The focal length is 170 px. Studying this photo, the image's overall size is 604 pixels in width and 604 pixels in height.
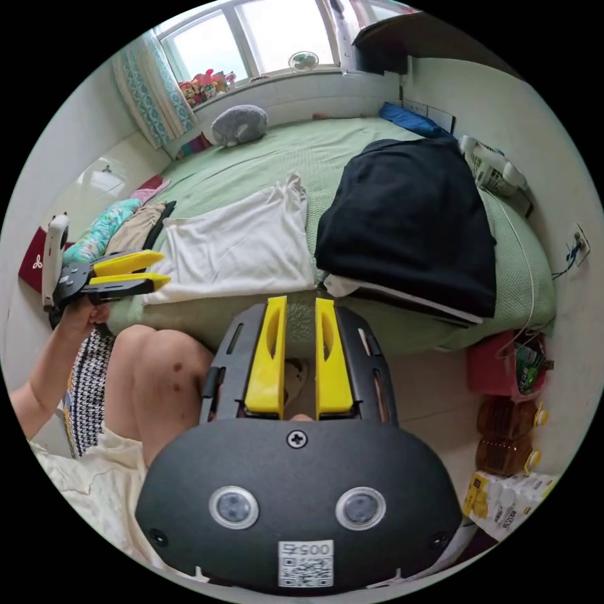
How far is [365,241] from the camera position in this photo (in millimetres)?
197

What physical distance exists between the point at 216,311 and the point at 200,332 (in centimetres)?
7.2

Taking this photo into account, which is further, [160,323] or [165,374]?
[160,323]

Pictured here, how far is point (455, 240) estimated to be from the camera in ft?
0.596

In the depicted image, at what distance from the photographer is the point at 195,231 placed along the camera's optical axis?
0.411 m

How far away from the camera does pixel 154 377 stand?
0.688ft

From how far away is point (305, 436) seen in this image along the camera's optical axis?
4.6 centimetres

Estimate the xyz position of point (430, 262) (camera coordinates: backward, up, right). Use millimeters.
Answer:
(-185, 56, 160)

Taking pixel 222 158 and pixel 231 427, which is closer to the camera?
pixel 231 427

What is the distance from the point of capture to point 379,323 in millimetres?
251

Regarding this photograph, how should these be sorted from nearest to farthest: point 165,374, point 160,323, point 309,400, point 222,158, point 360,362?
point 360,362
point 165,374
point 160,323
point 309,400
point 222,158

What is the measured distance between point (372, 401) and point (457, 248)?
250mm

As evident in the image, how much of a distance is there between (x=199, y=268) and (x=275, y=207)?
0.218m

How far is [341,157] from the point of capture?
1.401 ft

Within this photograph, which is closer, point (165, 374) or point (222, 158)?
point (165, 374)

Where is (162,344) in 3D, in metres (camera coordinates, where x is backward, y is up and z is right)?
(-0.252, -0.069, -0.256)

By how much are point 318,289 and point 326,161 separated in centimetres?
45.0

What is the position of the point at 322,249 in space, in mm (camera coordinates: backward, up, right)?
(-204, 68, 22)

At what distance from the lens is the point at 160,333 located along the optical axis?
0.903 ft

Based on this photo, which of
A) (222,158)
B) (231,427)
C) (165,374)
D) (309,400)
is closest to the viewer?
(231,427)

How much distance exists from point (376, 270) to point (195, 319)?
1.094 feet

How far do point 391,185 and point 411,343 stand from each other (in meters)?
0.253

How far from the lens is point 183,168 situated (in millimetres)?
907
